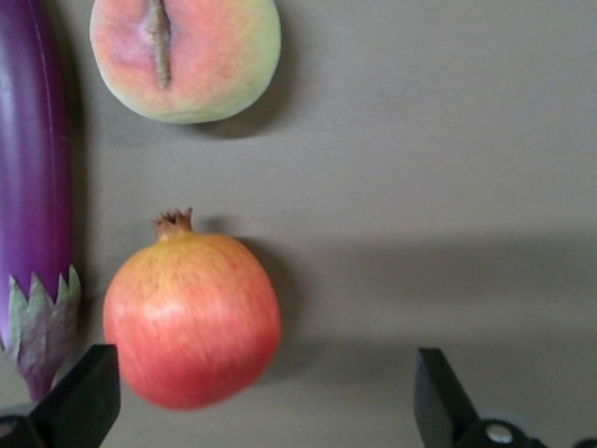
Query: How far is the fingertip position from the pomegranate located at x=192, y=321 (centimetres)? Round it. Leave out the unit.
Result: 5
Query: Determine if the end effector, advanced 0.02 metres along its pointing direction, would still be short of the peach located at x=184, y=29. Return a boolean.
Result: True
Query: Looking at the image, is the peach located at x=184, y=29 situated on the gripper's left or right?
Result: left
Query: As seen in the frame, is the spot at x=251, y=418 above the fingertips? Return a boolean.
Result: False
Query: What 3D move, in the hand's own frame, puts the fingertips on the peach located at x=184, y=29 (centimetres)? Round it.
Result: left by 4, up by 11, forward by 5
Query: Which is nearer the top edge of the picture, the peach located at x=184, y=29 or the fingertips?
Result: The peach located at x=184, y=29
